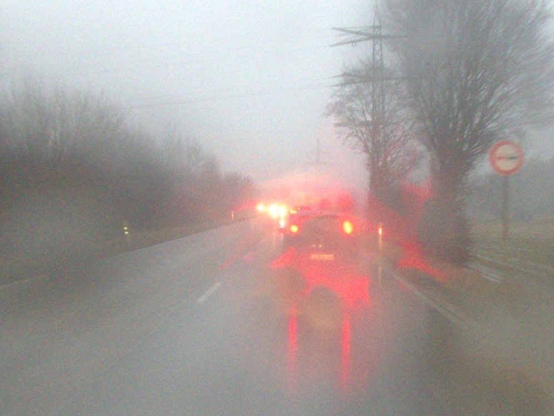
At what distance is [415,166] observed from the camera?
15.5 metres

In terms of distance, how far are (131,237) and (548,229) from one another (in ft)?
67.4

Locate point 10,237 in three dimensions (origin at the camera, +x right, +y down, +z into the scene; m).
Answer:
(-8.85, 0.95, 30.37)

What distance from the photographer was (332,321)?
1820 centimetres

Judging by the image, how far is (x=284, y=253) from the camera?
1829cm

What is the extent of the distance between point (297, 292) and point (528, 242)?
5.01m

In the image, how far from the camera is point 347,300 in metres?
18.3

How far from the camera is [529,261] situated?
1516 centimetres

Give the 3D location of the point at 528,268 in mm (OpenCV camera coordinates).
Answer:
(4302, 995, 15148)

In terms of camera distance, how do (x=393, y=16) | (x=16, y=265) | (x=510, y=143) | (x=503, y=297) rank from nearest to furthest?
(x=503, y=297) → (x=510, y=143) → (x=16, y=265) → (x=393, y=16)

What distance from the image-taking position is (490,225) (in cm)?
1528

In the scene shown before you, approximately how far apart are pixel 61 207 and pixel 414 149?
103ft

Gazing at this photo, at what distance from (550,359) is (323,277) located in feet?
29.9

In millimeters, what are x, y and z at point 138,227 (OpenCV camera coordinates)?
(-5063, 679, 33065)

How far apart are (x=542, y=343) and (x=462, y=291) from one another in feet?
20.9

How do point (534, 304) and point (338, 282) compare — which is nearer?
point (534, 304)

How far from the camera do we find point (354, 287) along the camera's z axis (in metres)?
18.2

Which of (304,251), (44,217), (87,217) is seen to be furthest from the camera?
(87,217)

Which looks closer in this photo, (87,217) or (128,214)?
(128,214)

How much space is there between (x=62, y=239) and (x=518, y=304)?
26954 mm

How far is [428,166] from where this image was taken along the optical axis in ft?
50.5

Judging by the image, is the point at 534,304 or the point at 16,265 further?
the point at 16,265

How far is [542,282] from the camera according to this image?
1497 cm
